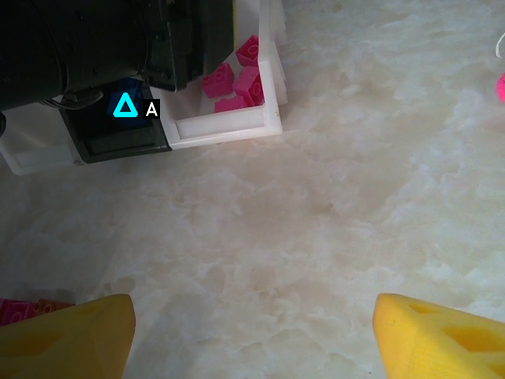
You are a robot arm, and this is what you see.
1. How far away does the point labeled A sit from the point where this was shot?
374 mm
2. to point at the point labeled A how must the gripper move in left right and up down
Left 154 mm; up 6 mm
